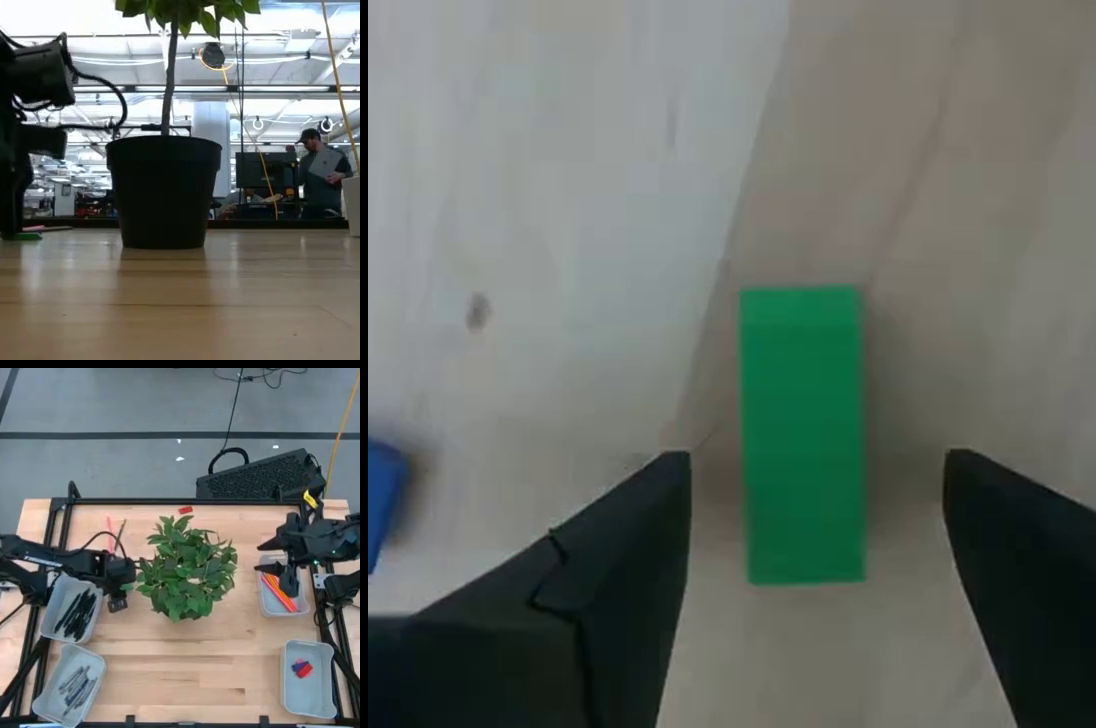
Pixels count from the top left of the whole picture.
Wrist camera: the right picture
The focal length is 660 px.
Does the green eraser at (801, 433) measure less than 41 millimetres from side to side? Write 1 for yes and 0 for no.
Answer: 1
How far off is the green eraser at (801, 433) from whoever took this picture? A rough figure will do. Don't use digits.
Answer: one hundred eight millimetres
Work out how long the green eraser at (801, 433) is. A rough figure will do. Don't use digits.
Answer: fifty millimetres
